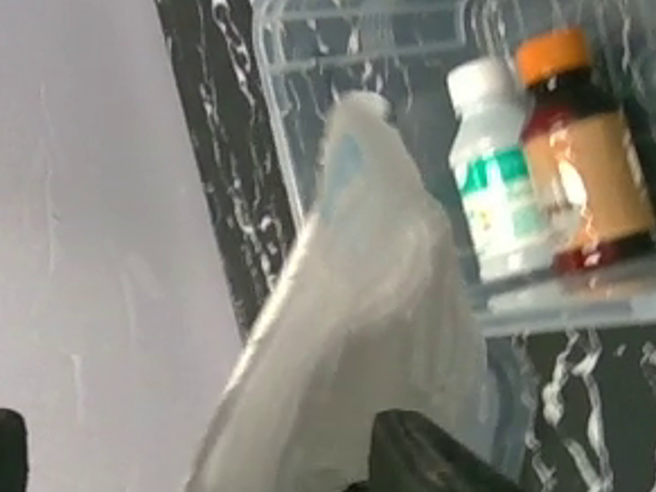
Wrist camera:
Of the spot at pixel [551, 369] and the spot at pixel [100, 152], the camera is closer to the spot at pixel [551, 369].
The green label seen at [497, 195] appears at a camera distance of 41.1 cm.
The orange cap seen at [553, 55] lies at roughly 38.4 cm from the camera.
By my estimate, the spot at pixel [445, 299] is 16.8 cm from the camera.
The distance between the lens and the spot at pixel [321, 371] is 15.5 cm.
